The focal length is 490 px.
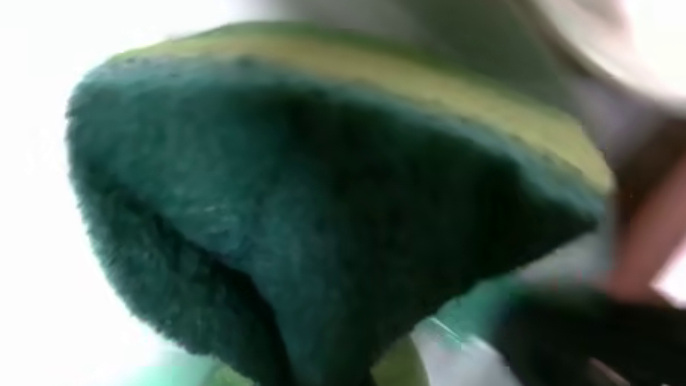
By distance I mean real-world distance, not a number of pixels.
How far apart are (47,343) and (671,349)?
0.124m

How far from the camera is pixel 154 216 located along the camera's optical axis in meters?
0.070

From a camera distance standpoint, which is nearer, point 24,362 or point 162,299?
point 162,299

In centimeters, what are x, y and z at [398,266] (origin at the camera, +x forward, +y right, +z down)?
(6.8, 0.8, 1.0)

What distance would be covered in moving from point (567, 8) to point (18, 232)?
117mm

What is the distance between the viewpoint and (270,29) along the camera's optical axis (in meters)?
0.081

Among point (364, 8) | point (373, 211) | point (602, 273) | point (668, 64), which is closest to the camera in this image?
point (373, 211)

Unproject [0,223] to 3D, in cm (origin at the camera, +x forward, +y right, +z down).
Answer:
(8.5, -6.3, 0.6)

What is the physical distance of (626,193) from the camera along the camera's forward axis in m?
0.143

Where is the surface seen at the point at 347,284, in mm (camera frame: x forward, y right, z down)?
(68, 1, 13)

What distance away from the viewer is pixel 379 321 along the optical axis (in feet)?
0.232

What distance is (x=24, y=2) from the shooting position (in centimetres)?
7.3

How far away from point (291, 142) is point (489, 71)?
0.060 metres

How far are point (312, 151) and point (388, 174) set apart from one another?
0.010 metres

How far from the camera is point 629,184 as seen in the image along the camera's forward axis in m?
0.142

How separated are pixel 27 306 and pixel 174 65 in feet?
0.204

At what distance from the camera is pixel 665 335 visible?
0.096 m

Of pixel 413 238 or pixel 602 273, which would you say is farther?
pixel 602 273

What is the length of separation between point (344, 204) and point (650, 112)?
0.109m

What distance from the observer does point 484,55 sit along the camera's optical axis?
104 millimetres

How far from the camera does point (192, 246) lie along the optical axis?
0.071 meters

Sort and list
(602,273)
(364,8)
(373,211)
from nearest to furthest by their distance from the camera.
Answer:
(373,211)
(364,8)
(602,273)

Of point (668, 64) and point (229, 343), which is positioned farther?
point (668, 64)
